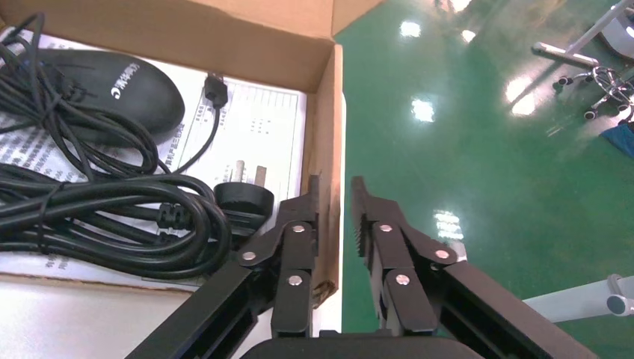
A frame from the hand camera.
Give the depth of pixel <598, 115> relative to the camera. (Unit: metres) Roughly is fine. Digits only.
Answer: 1.50
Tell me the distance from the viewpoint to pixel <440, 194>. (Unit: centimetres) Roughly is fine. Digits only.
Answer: 105
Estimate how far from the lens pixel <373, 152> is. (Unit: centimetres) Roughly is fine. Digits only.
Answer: 105
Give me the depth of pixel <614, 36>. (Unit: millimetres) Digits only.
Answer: 1799
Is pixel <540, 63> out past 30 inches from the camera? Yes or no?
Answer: Yes
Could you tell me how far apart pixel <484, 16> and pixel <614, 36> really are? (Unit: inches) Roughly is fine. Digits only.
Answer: 33
